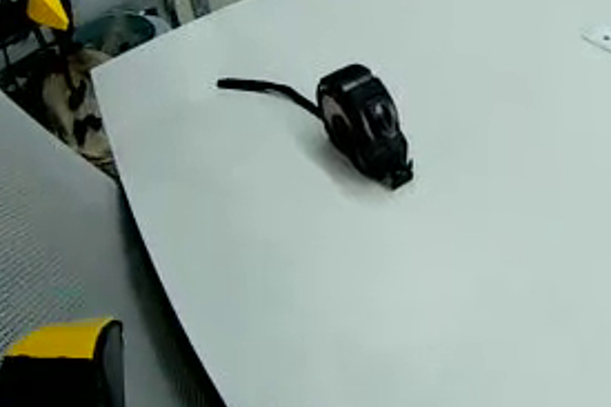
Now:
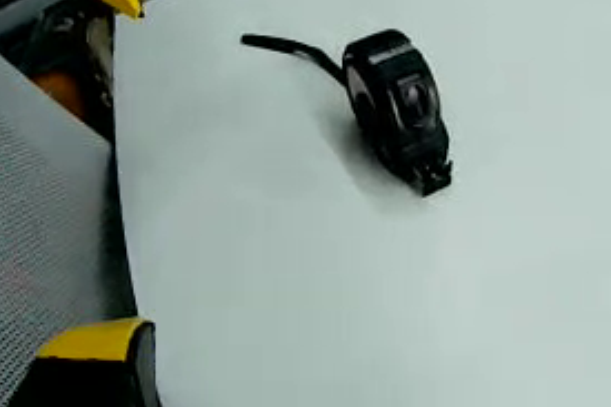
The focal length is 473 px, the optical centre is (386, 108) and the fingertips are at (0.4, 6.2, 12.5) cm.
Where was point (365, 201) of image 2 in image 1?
[347, 200]
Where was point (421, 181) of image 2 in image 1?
[390, 178]
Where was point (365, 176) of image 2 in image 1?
[344, 180]
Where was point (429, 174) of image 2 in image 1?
[395, 172]
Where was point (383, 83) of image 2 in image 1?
[355, 105]
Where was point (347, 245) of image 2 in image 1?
[340, 234]
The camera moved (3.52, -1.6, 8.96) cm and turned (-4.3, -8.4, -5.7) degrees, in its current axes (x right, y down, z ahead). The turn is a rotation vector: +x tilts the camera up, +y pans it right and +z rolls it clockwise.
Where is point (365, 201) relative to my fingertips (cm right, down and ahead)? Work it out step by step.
Same point in image 1: (347, 200)
Lens distortion: small
Without the rotation = (347, 200) rotated by (4.3, 8.4, 5.7) degrees = (409, 163)
Parallax in x = 409 - 365 = 44 px
Pixels from centre = 409 - 386 = 23 px
Depth = (focal length × move right - pixels from centre × move ahead) / parallax = (473 × 3.52 - 23 × 8.96) / 44 = (1664.96 - 206.08) / 44 = 1458.88 / 44 = 33.2 cm
Right of the camera = (x - centre x) × depth / focal length = (365 - 386) × 33.2 / 473 = -1.5 cm
Down from the camera = (y - centre y) × depth / focal length = (201 - 108) × 33.2 / 473 = 6.5 cm
Offset = (right, down, depth) - fingertips = (-1.5, 6.5, 33.2) - (0.4, 6.2, 12.5) = (-1.9, 0.3, 20.7) cm
If I closed now, would that point be between the fingertips? no
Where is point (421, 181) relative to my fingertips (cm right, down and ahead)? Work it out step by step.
Same point in image 1: (390, 178)
Lens distortion: small
Without the rotation = (390, 178) rotated by (4.3, 8.4, 5.7) degrees = (454, 146)
Parallax in y = 146 - 181 = -35 px
Pixels from centre = 146 - 108 = 38 px
Depth = (focal length × move down - pixels from centre × move ahead) / parallax = (473 × (-1.6) - 38 × 8.96) / (-35) = (-756.8 - 340.48) / (-35) = -1097.28 / (-35) = 31.4 cm
Right of the camera = (x - centre x) × depth / focal length = (421 - 386) × 31.4 / 473 = 2.3 cm
Down from the camera = (y - centre y) × depth / focal length = (181 - 108) × 31.4 / 473 = 4.8 cm
Offset = (right, down, depth) - fingertips = (2.3, 4.8, 31.4) - (0.4, 6.2, 12.5) = (1.9, -1.4, 18.9) cm
If I closed now, would that point be between the fingertips? no
